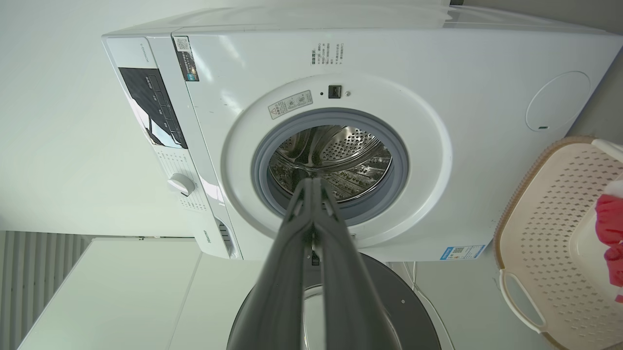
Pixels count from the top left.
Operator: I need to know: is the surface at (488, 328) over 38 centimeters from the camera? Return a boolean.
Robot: true
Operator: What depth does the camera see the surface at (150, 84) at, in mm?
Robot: The surface at (150, 84) sits about 402 millimeters away.
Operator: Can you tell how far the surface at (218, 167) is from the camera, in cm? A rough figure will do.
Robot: It's about 50 centimeters away.
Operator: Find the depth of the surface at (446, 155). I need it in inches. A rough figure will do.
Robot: That's 19 inches.
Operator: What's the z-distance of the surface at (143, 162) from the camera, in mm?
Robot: I'd say 1047 millimeters.
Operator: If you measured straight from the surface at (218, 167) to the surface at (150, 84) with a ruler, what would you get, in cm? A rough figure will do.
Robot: Approximately 19 centimeters.
